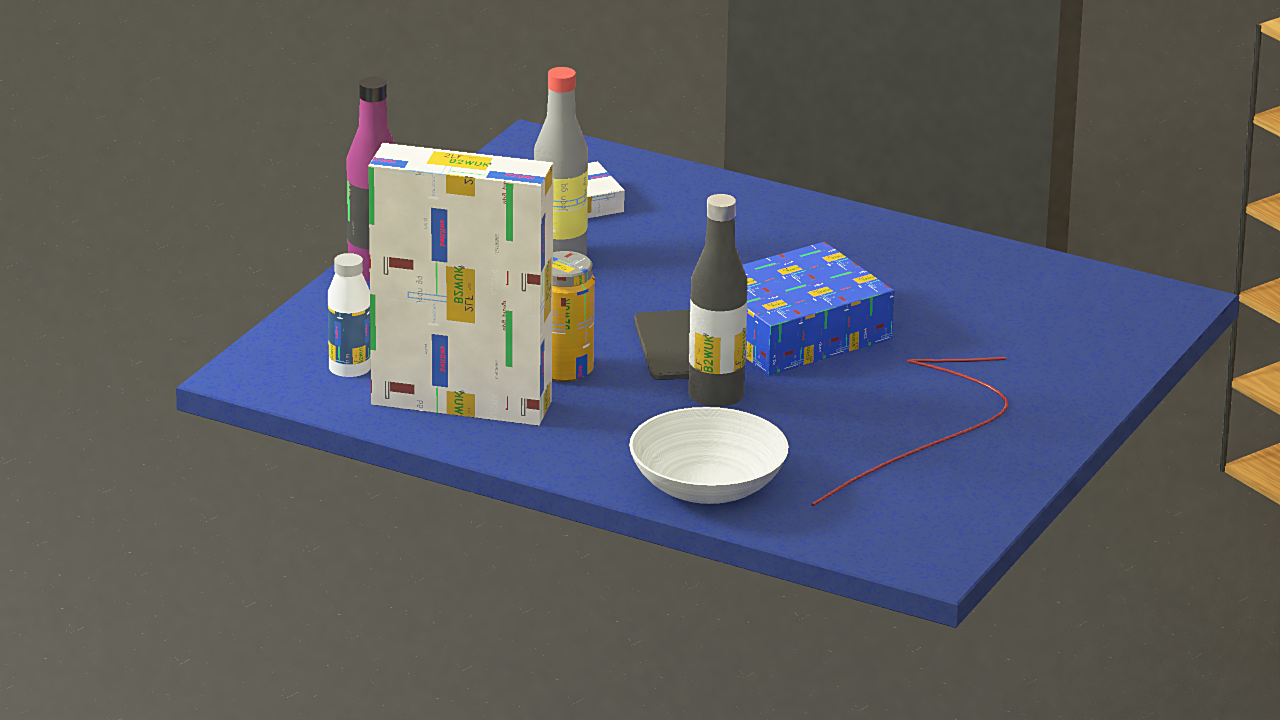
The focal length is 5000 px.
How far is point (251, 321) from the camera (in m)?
7.206
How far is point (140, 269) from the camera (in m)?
7.343
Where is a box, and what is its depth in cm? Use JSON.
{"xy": [812, 308], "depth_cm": 539.1}
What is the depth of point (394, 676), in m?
6.369
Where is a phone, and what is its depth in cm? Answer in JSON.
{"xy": [665, 342], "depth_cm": 542.9}
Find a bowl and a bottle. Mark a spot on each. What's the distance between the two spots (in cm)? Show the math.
Bowl: at (708, 453), depth ~ 521.4 cm
Bottle: at (349, 318), depth ~ 533.3 cm
Offset across the image ~ 40.7 cm
Depth offset = 533.3 - 521.4 = 11.9 cm
Total distance = sqrt(offset across the image**2 + depth offset**2) = sqrt(40.7**2 + 11.9**2) = 42.4 cm
